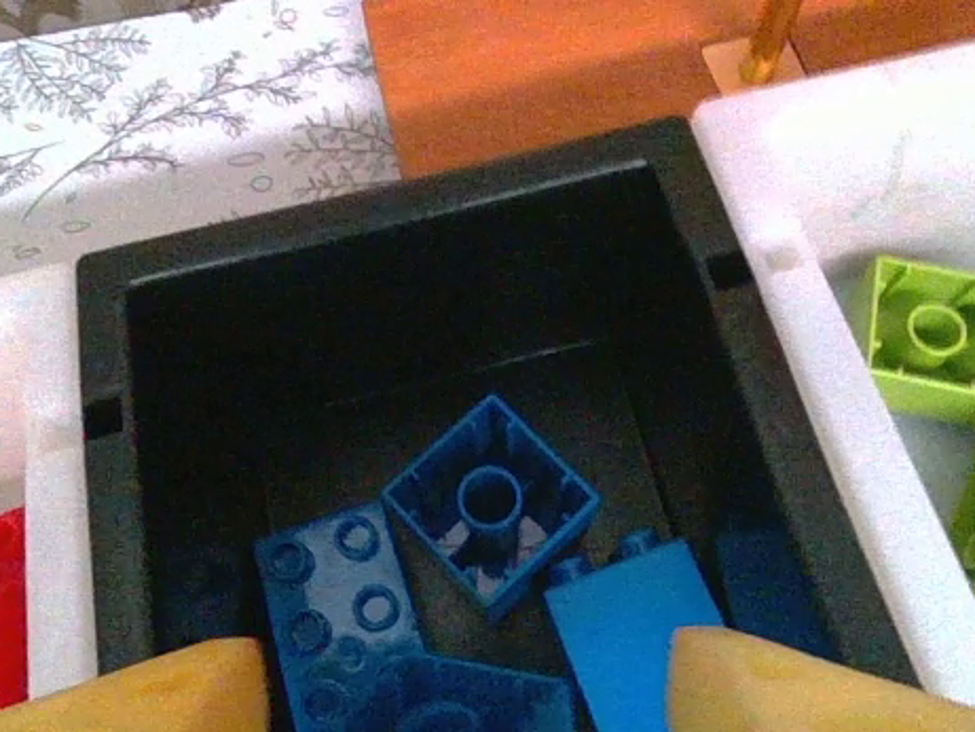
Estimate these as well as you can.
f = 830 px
> In this image, is the small blue lego seen at 489,498 narrower than 0.6 inches? Answer yes or no.
No
> How far away from the viewer does the black bin sit? Use a full sentence.
The z-distance from the camera to the black bin is 7.1 inches.
> Length of the straight line joining the long green lego seen at 963,345 and the black bin seen at 278,356? Use a full sentence.
The long green lego seen at 963,345 and the black bin seen at 278,356 are 6.3 inches apart.
